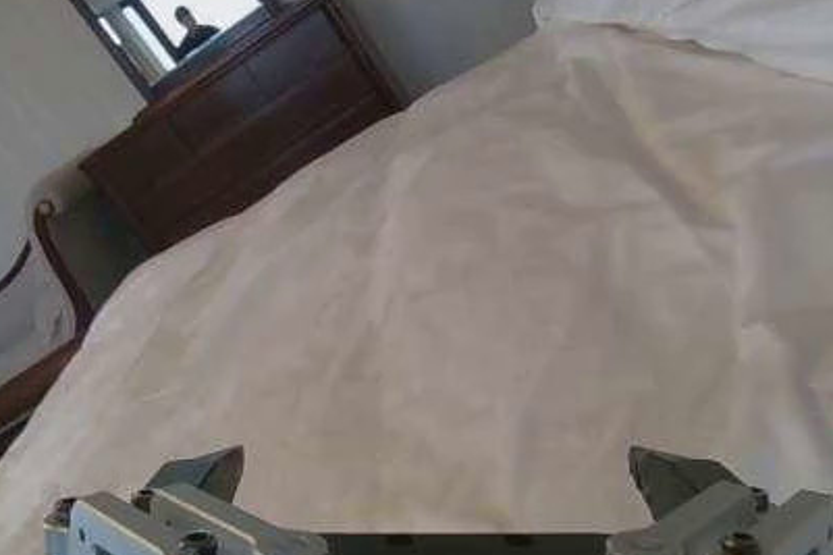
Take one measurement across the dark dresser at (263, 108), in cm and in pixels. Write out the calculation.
Actual span ~ 115.8 cm
Opposite edges: (115, 204), (365, 43)
Span in the image = sqrt((365 - 115)**2 + (204 - 43)**2) = 297 px
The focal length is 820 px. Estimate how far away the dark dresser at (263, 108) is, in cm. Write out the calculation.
Distance from the camera = focal length * actual span / span in the image = 820 * 115.8 / 297 = 319.7 cm
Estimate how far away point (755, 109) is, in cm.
63.5
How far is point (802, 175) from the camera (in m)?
0.507
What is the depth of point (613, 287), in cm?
54.6
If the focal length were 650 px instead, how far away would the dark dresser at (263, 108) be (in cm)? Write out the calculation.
Distance from the camera = focal length * actual span / span in the image = 650 * 115.8 / 297 = 253.4 cm
